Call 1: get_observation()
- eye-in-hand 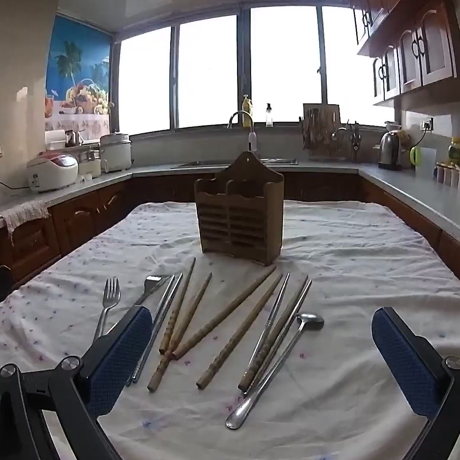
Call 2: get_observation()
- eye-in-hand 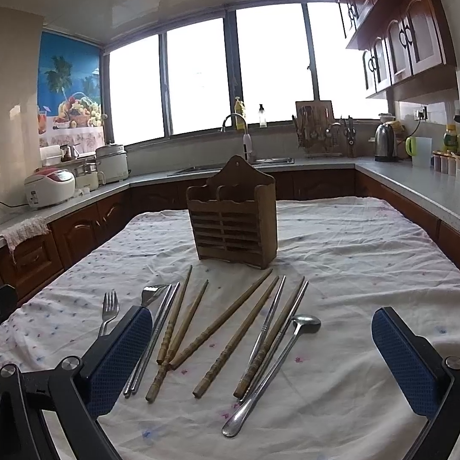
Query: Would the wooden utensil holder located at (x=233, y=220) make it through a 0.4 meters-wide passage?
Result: yes
